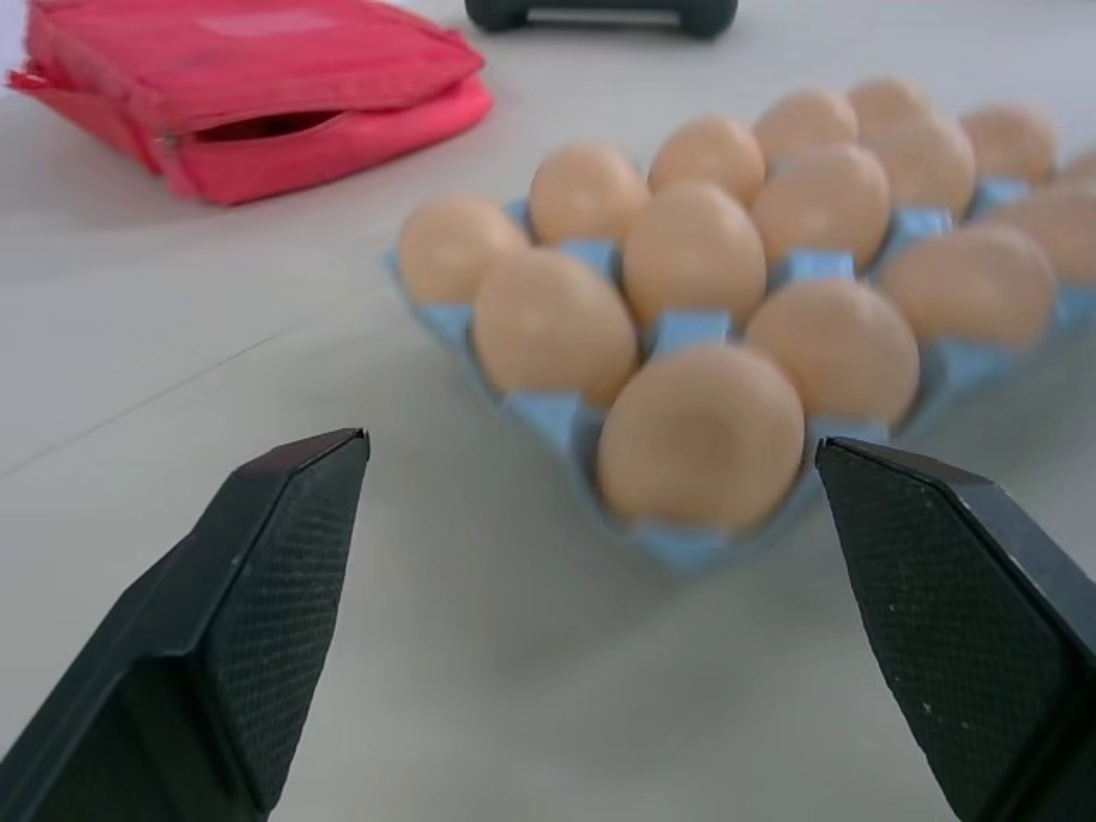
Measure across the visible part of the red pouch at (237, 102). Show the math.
Physical size ≈ 25.9 cm
Edges: (43, 102), (490, 102)
Size in the image = 490 - 43 = 447 px
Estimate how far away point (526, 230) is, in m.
0.22
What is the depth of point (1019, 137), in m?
0.23
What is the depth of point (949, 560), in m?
0.07
